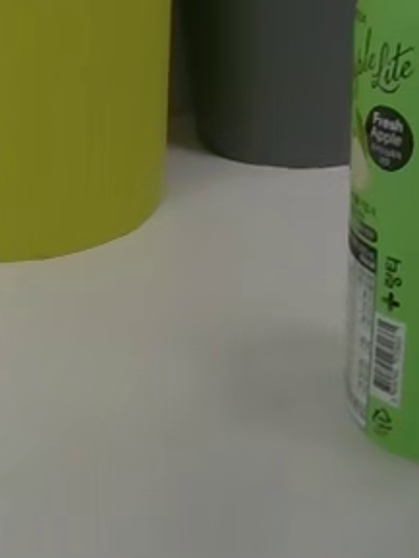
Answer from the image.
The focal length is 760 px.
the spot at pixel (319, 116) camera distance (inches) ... 19.1
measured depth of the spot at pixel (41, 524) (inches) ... 10.0
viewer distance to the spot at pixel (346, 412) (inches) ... 11.4
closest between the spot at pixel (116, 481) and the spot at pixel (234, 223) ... spot at pixel (116, 481)
